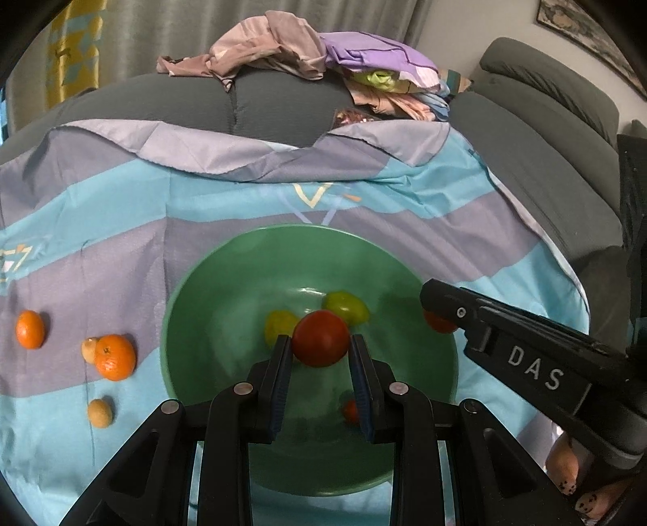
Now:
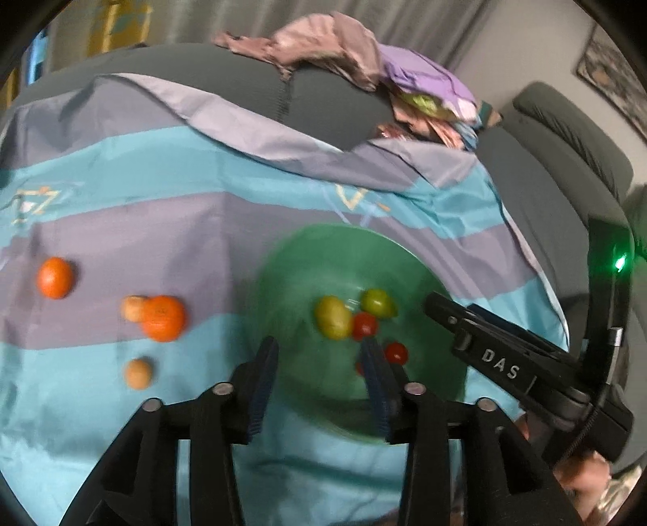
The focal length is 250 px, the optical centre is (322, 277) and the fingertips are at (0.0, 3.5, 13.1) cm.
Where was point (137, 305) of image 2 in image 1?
[92, 347]
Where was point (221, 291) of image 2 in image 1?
[162, 323]
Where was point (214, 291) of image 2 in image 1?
[157, 323]
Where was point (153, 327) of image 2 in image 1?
[106, 367]
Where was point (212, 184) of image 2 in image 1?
[158, 212]
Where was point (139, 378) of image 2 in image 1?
[101, 418]
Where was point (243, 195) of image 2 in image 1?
[188, 217]
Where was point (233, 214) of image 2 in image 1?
[177, 239]
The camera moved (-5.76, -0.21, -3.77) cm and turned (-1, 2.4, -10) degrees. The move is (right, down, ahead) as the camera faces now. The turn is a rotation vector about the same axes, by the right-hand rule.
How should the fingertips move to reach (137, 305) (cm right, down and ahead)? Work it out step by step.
Same point in image 1: (92, 347)
Lens distortion: too large to triangulate
Estimated depth ≈ 17.8 cm
Right of the camera ≈ -16.5 cm
Down from the camera ≈ 2.5 cm
Offset = (right, down, depth) - fingertips = (-16.5, 2.5, 17.8) - (0.0, 3.5, 13.1) = (-16.5, -1.0, 4.7) cm
Between the fingers? no
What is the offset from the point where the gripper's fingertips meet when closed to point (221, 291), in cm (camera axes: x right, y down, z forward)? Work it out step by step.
Same point in image 1: (162, 323)
Lens distortion: too large to triangulate
Estimated depth ≈ 20.7 cm
Right of the camera ≈ -8.8 cm
Down from the camera ≈ 1.3 cm
Offset = (right, down, depth) - fingertips = (-8.8, 1.3, 20.7) - (0.0, 3.5, 13.1) = (-8.8, -2.2, 7.6) cm
Between the fingers? no
